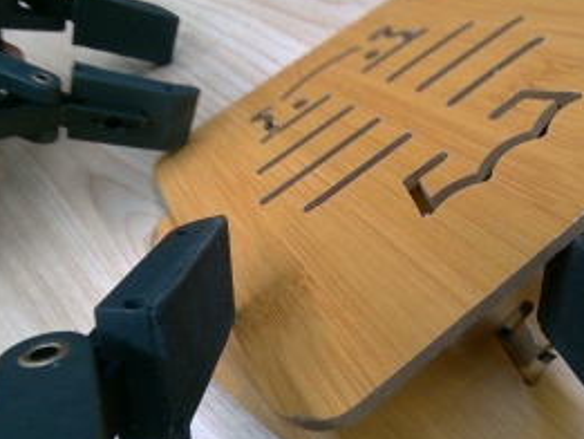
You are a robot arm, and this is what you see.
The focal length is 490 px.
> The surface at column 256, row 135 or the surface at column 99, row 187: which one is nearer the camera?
surface at column 256, row 135
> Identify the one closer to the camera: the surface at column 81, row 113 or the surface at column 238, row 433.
surface at column 238, row 433
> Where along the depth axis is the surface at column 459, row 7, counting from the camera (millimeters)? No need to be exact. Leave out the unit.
169
